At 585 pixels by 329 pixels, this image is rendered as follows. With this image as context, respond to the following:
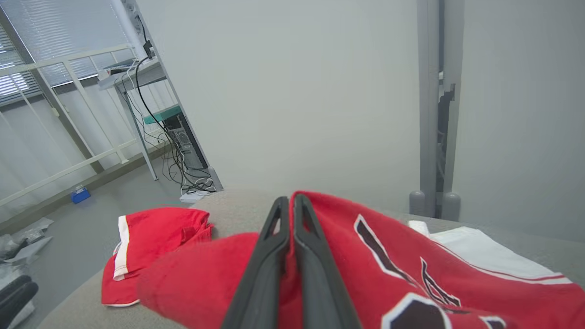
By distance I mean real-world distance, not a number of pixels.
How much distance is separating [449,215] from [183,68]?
0.994 meters

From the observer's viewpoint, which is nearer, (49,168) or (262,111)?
(262,111)

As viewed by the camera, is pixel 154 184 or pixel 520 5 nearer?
pixel 520 5

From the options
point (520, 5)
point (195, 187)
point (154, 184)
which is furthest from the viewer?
point (154, 184)

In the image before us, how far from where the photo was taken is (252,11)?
621 millimetres

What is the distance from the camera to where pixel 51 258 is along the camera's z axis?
1237 millimetres

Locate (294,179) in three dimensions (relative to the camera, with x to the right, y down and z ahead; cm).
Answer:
(0.7, 5.3, 85.4)

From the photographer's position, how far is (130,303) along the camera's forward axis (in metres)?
0.338

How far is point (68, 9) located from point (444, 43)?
247.7 centimetres

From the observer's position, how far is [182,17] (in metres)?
0.768

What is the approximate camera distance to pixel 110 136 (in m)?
1.976

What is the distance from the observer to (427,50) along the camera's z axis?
0.461 m

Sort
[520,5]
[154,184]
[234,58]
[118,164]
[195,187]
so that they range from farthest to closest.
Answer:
[118,164] → [154,184] → [195,187] → [234,58] → [520,5]

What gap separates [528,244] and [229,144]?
897 mm

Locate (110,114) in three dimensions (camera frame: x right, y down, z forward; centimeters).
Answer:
(-153.4, -42.1, 196.1)

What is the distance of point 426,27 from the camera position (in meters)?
0.442

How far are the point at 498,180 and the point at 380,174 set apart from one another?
0.812ft

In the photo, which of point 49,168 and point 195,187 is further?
point 49,168

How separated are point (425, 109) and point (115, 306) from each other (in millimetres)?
662

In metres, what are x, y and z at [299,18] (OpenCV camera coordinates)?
(0.016, -0.348, 0.563)

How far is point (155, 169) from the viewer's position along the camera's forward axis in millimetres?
2015

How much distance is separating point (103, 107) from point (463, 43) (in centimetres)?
241.3

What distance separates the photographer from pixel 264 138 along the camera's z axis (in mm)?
839
